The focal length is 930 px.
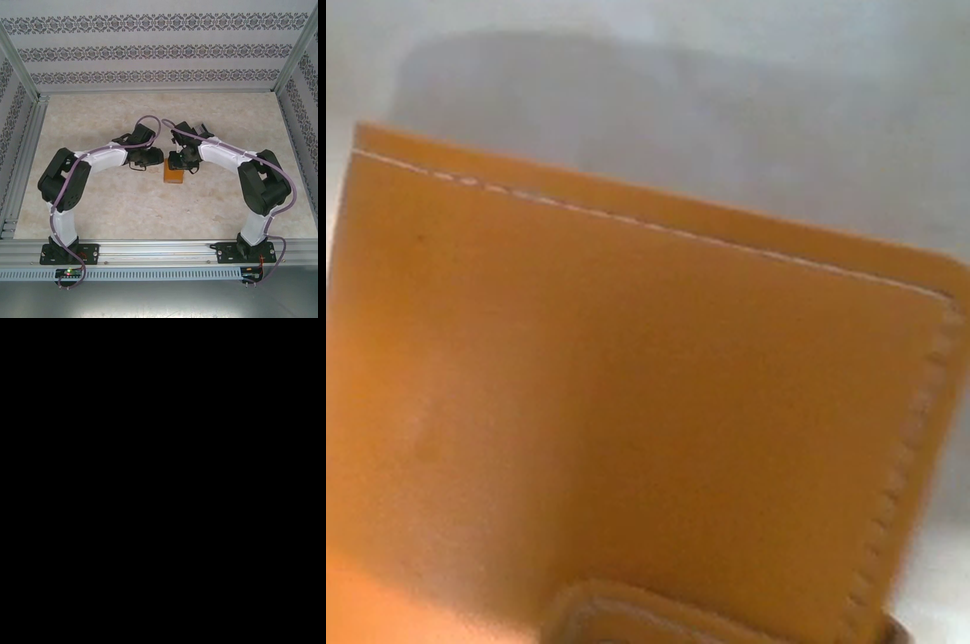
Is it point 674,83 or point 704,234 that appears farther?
point 674,83

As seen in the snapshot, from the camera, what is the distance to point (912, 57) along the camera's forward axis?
0.112 metres

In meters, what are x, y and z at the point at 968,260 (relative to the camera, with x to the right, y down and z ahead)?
(0.038, -0.007, 0.115)

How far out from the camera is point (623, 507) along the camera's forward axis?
0.099 meters

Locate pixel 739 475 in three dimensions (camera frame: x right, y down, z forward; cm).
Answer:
(0.9, 1.6, 9.8)

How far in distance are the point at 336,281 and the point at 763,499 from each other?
0.054 meters

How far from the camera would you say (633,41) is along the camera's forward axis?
0.116 m

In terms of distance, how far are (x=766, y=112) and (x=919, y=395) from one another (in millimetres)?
40

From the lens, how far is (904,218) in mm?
115

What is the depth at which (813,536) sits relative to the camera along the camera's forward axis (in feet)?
0.320

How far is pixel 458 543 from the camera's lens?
0.339 ft

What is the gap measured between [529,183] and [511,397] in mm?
23

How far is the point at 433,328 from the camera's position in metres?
0.101

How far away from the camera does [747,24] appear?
0.114 meters

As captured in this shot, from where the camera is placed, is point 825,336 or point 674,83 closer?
point 825,336

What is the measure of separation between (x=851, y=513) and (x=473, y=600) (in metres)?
0.043

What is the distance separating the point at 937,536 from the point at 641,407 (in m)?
0.047

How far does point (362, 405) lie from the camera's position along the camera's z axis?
0.105 m

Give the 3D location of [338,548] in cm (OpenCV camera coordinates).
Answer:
(-3.7, 2.8, 10.8)

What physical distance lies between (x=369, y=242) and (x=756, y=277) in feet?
0.141
